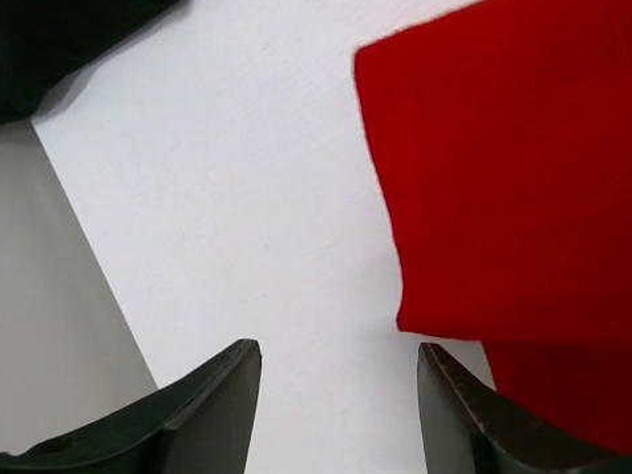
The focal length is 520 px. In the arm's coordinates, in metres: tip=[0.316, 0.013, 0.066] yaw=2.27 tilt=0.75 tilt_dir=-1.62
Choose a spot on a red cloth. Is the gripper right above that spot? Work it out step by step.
Red cloth: pixel (579, 133)
Where the gripper would land: (427, 291)
Error right in the image ~ 0.045 m
Error up in the image ~ 0.059 m
Image right, in the arm's axes = (cos(yaw), sin(yaw)) = (cos(2.27), sin(2.27)) = (-0.644, 0.765)
Image up, in the arm's axes = (-sin(yaw), cos(yaw)) = (-0.765, -0.644)
Move = error right * image right + error up * image up = 0.045 * (-0.644, 0.765) + 0.059 * (-0.765, -0.644) = (-0.074, -0.004) m
New position = tip + move = (0.316, 0.013) + (-0.074, -0.004) = (0.242, 0.009) m
Distance to move = sqrt((-0.074)**2 + (-0.004)**2) = 0.074 m
Lined up (within 0.02 m)? 0.074 >= 0.02, so no
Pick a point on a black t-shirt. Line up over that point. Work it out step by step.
Black t-shirt: pixel (17, 29)
Where the gripper would land: (427, 291)
Error right in the image ~ -0.201 m
Error up in the image ~ 0.096 m
Image right, in the arm's axes = (cos(yaw), sin(yaw)) = (cos(2.27), sin(2.27)) = (-0.644, 0.765)
Image up, in the arm's axes = (-sin(yaw), cos(yaw)) = (-0.765, -0.644)
Move = error right * image right + error up * image up = -0.201 * (-0.644, 0.765) + 0.096 * (-0.765, -0.644) = (0.056, -0.216) m
New position = tip + move = (0.316, 0.013) + (0.056, -0.216) = (0.372, -0.203) m
Distance to move = sqrt(0.056**2 + (-0.216)**2) = 0.223 m
Lined up already (within 0.02 m)? 0.223 >= 0.02, so no
